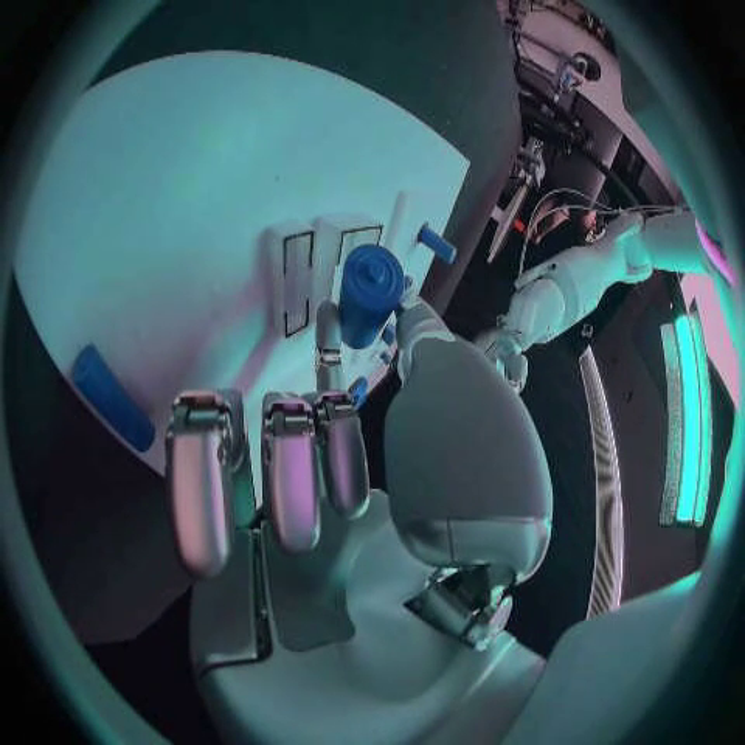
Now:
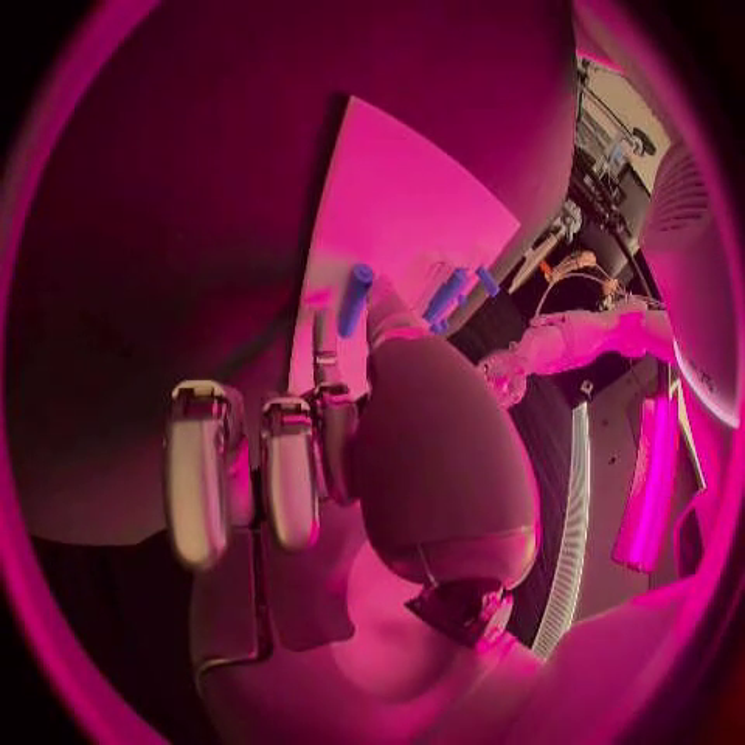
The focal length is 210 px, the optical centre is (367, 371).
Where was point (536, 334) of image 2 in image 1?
[525, 297]
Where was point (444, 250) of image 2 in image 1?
[325, 214]
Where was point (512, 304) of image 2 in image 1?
[492, 273]
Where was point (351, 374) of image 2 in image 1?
hidden
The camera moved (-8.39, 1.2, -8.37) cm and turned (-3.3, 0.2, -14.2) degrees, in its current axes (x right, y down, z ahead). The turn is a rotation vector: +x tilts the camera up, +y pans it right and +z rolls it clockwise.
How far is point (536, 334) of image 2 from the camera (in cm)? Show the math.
Same point in image 1: (525, 297)
Lens distortion: too large to triangulate
Depth ≈ 39.1 cm
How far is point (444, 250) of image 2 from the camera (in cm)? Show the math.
Same point in image 1: (325, 214)
Lens distortion: too large to triangulate
Depth ≈ 19.1 cm
